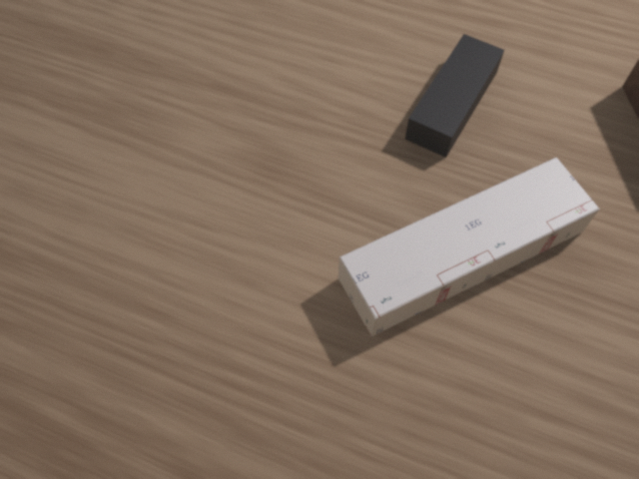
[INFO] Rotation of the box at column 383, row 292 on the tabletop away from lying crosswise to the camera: 27 deg
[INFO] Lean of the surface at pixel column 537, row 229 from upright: 90 deg
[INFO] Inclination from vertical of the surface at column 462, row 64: 90 deg
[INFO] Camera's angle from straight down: 28 deg
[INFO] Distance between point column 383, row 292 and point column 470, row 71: 6.9 in
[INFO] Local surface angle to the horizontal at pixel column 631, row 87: 90 deg
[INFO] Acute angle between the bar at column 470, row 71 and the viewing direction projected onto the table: 31 deg
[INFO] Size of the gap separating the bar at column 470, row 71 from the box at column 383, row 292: 1.8 in
